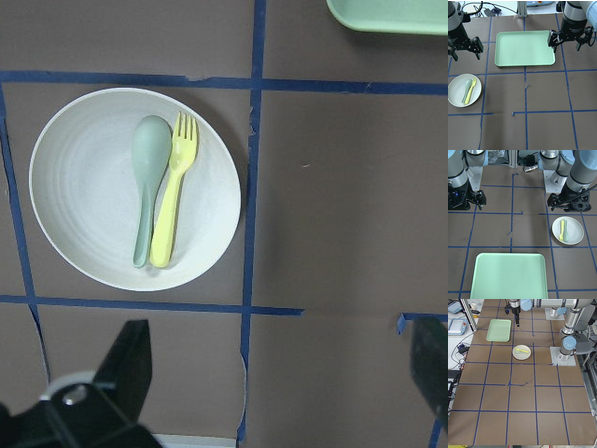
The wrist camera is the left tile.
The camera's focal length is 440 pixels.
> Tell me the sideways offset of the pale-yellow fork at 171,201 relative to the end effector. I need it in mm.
91 mm to the left
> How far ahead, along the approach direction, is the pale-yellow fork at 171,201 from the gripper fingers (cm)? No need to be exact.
27 cm
